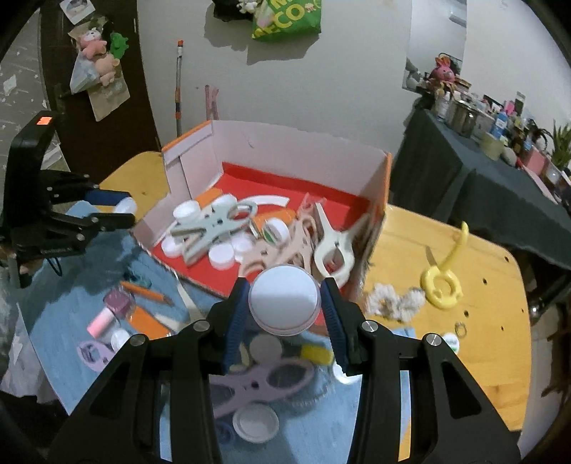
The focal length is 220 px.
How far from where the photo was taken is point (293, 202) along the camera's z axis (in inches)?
13.28

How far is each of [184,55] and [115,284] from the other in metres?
1.463

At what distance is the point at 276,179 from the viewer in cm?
34.8

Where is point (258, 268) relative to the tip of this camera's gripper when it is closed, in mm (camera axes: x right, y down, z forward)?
(-28, 8, 110)

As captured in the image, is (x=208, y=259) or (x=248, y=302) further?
(x=208, y=259)

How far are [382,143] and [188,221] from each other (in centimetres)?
113.5

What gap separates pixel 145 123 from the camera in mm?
1370

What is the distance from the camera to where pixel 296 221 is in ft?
0.865

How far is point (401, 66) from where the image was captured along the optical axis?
2.389ft

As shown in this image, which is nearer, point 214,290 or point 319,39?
point 214,290

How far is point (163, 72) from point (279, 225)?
163.4cm

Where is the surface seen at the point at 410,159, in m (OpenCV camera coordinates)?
(0.591, -0.320, 0.873)

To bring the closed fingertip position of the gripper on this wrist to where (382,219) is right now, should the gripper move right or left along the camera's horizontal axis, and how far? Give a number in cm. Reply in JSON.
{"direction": "right", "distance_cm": 8.0}

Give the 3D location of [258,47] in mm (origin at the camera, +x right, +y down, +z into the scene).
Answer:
(-137, -965, 884)

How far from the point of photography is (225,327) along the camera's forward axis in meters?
0.072

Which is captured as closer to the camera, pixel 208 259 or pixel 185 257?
pixel 185 257

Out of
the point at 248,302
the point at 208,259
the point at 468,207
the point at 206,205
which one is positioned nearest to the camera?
the point at 248,302

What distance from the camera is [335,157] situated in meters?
0.283

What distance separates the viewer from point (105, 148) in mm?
1088

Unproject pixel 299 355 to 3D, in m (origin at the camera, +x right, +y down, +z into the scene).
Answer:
(0.014, 0.113, 0.173)

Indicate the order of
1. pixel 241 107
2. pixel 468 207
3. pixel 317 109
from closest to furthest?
1. pixel 468 207
2. pixel 317 109
3. pixel 241 107

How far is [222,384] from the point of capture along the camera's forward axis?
15.2cm

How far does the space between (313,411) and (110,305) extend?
246mm

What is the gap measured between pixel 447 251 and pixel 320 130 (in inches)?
41.04

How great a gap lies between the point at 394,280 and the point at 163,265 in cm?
27.7

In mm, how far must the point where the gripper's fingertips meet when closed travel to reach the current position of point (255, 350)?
93

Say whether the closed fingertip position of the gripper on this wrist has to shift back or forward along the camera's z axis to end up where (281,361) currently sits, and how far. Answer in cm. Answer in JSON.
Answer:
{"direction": "forward", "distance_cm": 3.7}
